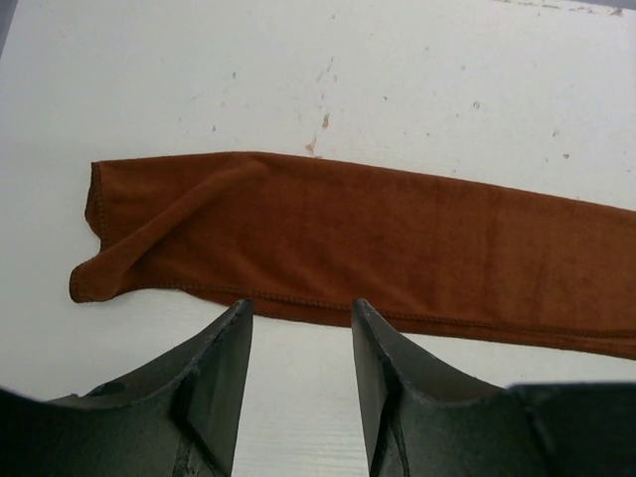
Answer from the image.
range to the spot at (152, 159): 0.347 metres
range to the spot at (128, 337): 0.312 metres
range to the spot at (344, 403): 0.318 metres
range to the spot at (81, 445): 0.046 metres
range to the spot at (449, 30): 0.426 metres
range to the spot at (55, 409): 0.040 metres
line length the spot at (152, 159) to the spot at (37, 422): 0.346 metres
